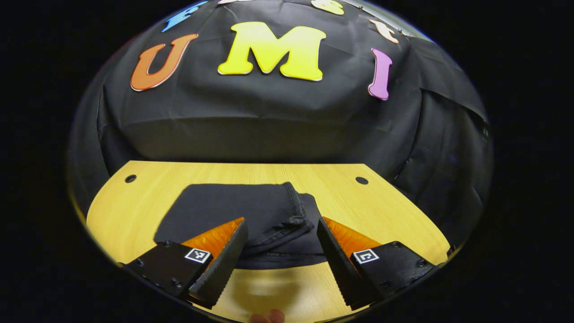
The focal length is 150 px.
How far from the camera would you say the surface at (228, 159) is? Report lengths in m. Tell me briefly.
That's 0.506 metres.
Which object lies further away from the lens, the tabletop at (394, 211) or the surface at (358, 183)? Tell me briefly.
It's the surface at (358, 183).
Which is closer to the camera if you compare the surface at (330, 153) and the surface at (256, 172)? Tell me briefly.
Looks like the surface at (256, 172).
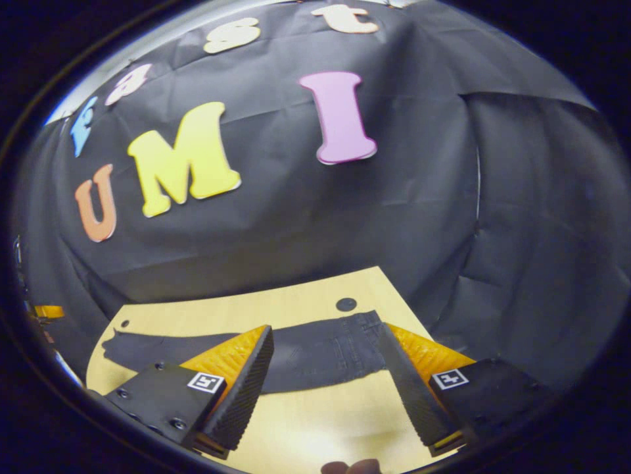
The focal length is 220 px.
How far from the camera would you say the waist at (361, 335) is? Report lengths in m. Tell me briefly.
That's 0.380 metres.
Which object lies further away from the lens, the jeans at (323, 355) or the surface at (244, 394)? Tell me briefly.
It's the jeans at (323, 355).
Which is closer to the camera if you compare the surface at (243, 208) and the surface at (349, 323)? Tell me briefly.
Looks like the surface at (349, 323).
